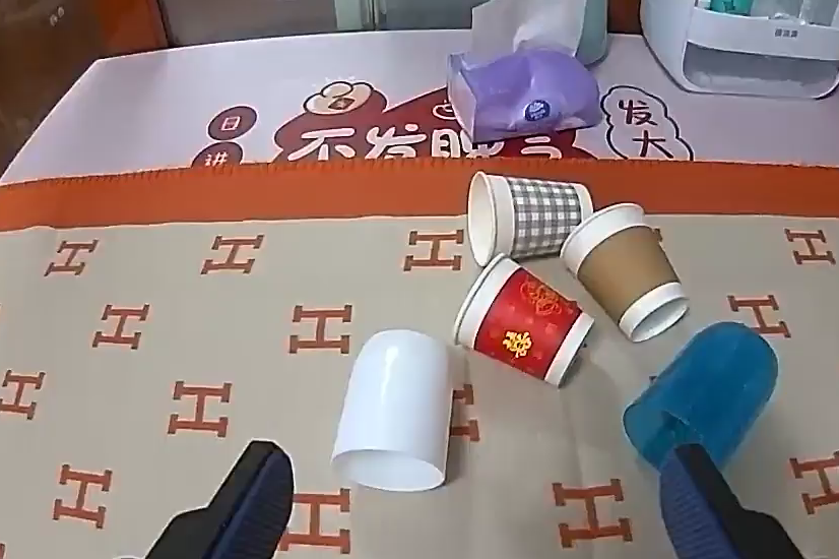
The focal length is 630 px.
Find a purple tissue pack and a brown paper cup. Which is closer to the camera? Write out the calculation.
Purple tissue pack: at (521, 96), depth ≈ 62.4 cm
Brown paper cup: at (623, 271), depth ≈ 45.8 cm
Compare the depths: 45.8 < 62.4
Closer: brown paper cup
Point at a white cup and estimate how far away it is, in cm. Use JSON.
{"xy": [391, 409], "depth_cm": 37.4}
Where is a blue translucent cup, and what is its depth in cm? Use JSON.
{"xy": [701, 406], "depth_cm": 37.8}
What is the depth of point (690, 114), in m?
0.70
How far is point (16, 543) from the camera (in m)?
0.34
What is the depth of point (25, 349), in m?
0.45
